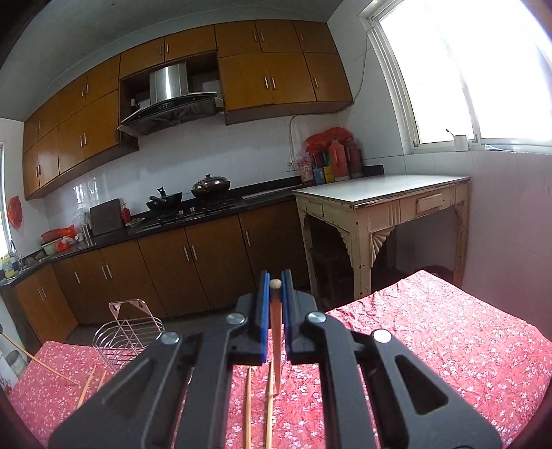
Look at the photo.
Q: Where along the depth axis is point (333, 135), counting from the camera?
A: about 5.7ft
Q: what depth is point (386, 183) at
A: about 3.0ft
Q: Need the farther of point (424, 170) and point (145, 175) from the camera.
A: point (145, 175)
Q: depth of point (94, 232)
A: about 5.1ft
Q: point (225, 307) or point (238, 328) nearer to camera
A: point (238, 328)
